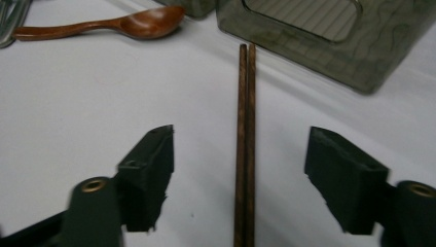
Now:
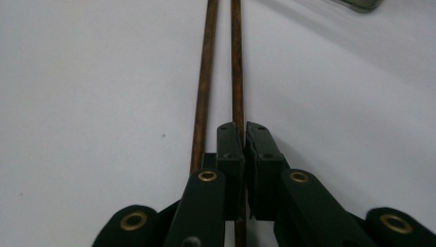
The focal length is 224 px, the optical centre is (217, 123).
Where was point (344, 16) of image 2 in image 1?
[350, 99]
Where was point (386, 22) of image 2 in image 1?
[387, 104]
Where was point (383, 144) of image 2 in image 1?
hidden
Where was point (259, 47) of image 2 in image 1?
[276, 128]
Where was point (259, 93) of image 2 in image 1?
[280, 172]
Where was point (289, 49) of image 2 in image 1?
[303, 130]
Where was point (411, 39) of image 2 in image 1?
[412, 121]
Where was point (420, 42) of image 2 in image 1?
[420, 124]
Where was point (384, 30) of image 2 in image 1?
[386, 111]
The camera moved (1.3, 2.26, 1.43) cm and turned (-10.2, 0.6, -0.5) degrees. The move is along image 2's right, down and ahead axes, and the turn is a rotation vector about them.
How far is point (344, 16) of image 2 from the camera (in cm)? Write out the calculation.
Match in image 1: (350, 99)
Lens distortion: small
Corrected for the turn = (350, 99) rotated by (10.2, -0.6, 0.5) degrees = (352, 59)
Shift in y = 59 − 16 = 43 px
Pixels from centre = 59 − 123 = -64 px
Depth = (focal length × move down − pixels from centre × move ahead) / shift = (224 × 2.26 − (-64) × 1.43) / 43 = (506.24 − (-91.52)) / 43 = 597.76 / 43 = 13.9 cm
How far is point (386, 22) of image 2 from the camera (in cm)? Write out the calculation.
Match in image 1: (387, 104)
Lens distortion: small
Corrected for the turn = (387, 104) rotated by (10.2, -0.6, 0.5) degrees = (389, 65)
Shift in y = 65 − 22 = 43 px
Pixels from centre = 65 − 123 = -58 px
Depth = (focal length × move down − pixels from centre × move ahead) / shift = (224 × 2.26 − (-58) × 1.43) / 43 = (506.24 − (-82.94)) / 43 = 589.18 / 43 = 13.7 cm
